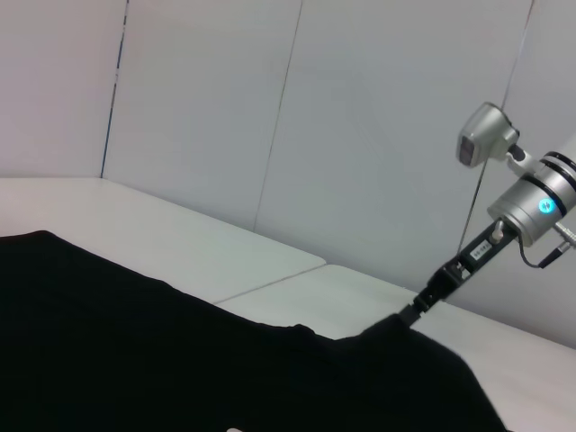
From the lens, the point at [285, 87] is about 96.6 cm away.
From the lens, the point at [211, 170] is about 105.3 cm away.
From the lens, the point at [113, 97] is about 111.8 cm away.
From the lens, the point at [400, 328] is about 63.6 cm away.
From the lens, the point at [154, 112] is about 108.7 cm away.
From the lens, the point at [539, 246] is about 83.0 cm away.
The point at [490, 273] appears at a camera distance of 86.2 cm.
